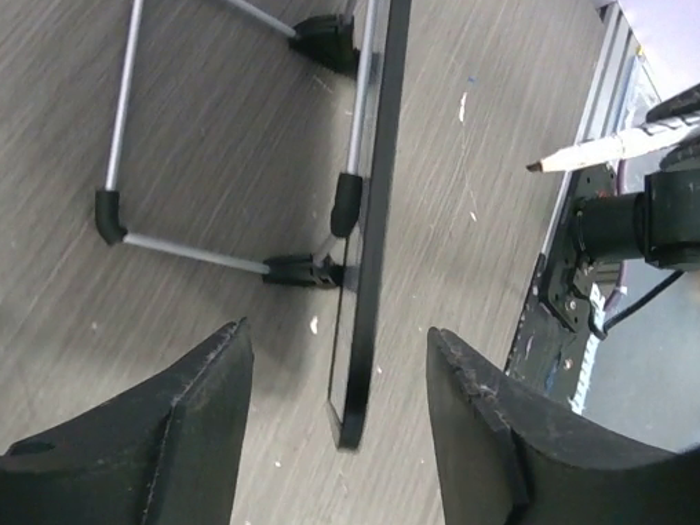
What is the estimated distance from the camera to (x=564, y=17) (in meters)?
0.617

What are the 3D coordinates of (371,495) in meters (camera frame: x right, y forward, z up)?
(0.014, 0.383, -0.150)

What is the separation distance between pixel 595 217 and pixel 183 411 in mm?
541

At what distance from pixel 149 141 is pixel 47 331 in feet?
0.345

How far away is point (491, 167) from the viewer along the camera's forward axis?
0.504 meters

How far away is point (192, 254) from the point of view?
12.17 inches

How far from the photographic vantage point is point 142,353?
0.951 feet

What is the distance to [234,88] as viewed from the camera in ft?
1.107

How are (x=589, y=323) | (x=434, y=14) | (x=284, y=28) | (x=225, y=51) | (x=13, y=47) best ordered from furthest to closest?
(x=589, y=323), (x=434, y=14), (x=284, y=28), (x=225, y=51), (x=13, y=47)

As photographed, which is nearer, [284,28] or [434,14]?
[284,28]

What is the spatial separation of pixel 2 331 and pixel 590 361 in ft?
1.696

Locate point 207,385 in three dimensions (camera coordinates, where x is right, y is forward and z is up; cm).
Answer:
(-2.4, 9.9, -2.0)

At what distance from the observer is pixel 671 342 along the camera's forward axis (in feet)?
2.428

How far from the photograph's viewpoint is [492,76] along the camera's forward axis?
517 mm

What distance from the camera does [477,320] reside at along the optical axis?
0.474m

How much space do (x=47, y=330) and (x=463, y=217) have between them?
0.315m

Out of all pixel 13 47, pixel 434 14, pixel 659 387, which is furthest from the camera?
pixel 659 387

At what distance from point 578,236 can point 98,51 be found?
1.480 feet

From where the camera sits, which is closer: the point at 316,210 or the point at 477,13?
the point at 316,210

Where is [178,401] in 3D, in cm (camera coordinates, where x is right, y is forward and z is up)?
(-2.6, 9.1, -2.1)

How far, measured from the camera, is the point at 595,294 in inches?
23.48

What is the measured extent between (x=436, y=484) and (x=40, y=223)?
312 millimetres

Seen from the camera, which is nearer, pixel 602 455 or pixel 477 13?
pixel 602 455
